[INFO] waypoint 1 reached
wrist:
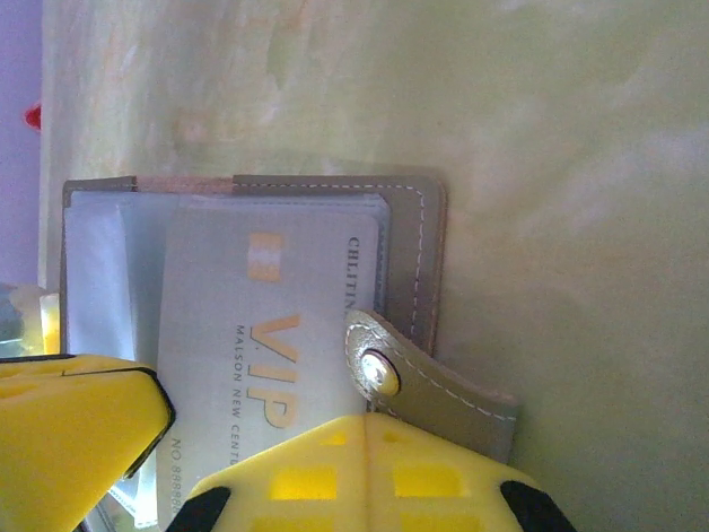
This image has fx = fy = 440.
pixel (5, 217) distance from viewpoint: 507 millimetres
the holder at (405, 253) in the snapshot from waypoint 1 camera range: 92 millimetres
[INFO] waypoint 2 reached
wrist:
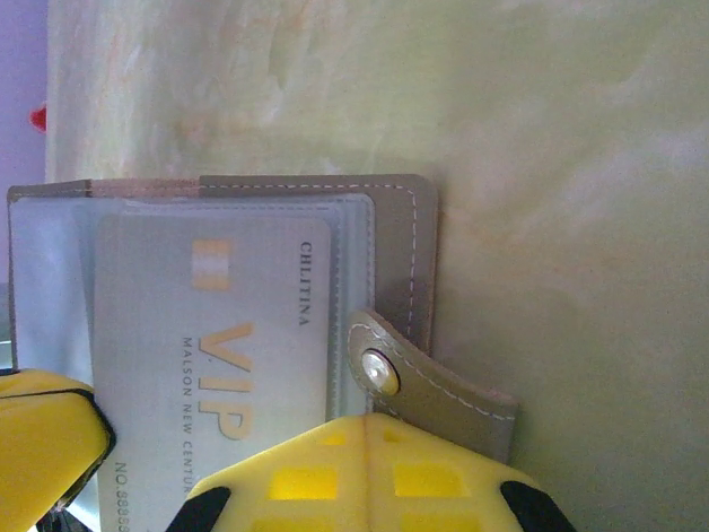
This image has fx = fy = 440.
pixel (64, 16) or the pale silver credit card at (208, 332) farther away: Pixel (64, 16)
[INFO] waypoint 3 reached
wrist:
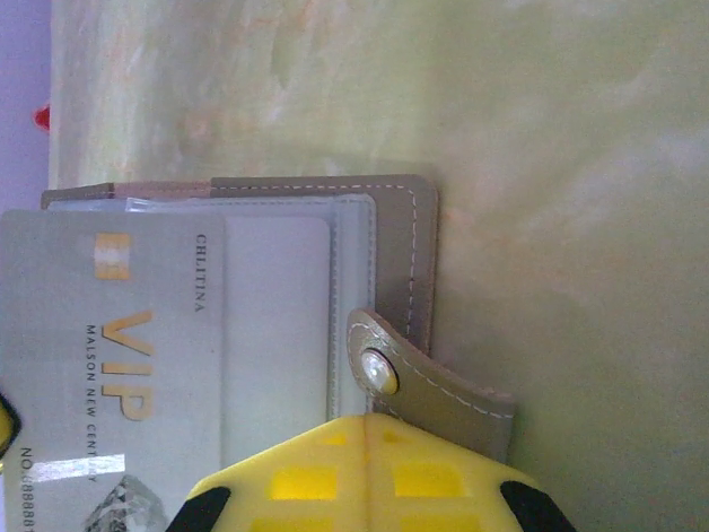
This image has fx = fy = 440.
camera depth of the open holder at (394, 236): 91 millimetres
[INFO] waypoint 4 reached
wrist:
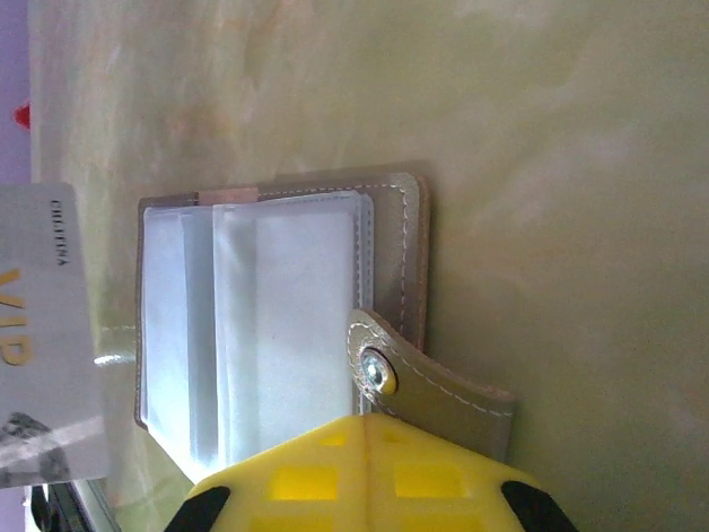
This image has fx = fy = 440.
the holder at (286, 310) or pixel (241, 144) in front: The holder at (286, 310)
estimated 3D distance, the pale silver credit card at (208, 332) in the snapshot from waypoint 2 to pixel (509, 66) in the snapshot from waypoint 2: 79 millimetres
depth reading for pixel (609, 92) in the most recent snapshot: 64 millimetres
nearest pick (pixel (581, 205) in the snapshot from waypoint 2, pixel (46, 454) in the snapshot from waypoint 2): Pixel (581, 205) in the snapshot from waypoint 2
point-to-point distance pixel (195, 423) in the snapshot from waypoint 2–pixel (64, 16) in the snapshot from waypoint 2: 432 millimetres
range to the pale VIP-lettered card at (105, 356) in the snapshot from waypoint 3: 105 millimetres
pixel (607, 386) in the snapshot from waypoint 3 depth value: 65 millimetres
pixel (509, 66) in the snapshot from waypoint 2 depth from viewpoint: 77 millimetres
